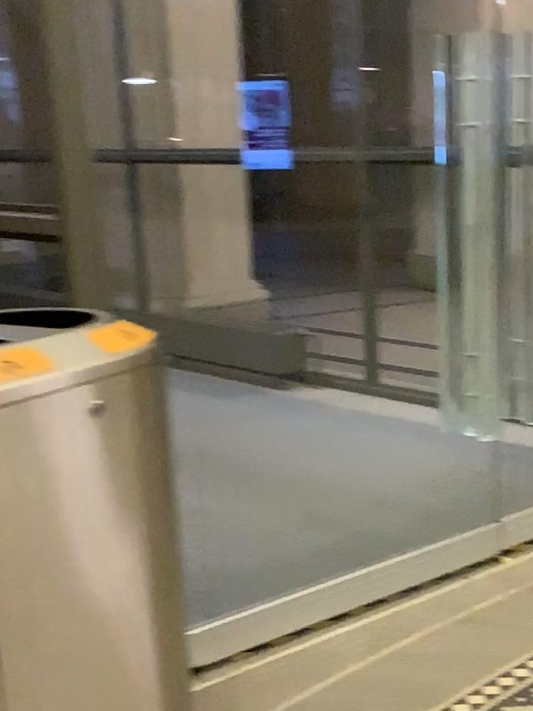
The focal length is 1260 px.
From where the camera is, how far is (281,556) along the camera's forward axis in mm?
3844

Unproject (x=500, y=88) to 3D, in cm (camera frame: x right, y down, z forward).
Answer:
(69, -78, 374)

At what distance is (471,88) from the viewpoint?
3.73 metres

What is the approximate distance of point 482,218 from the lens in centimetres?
376

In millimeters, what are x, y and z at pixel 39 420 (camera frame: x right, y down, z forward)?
(-355, 102, 1977)

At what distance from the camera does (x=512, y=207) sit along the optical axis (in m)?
3.78

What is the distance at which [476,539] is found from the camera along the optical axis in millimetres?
3787

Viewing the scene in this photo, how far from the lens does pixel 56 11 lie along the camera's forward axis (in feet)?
8.79

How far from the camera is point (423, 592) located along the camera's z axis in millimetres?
3529

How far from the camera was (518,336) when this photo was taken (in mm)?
3883

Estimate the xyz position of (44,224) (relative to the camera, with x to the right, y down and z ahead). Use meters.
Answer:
(-0.47, -0.27, 2.71)

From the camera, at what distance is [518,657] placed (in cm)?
307
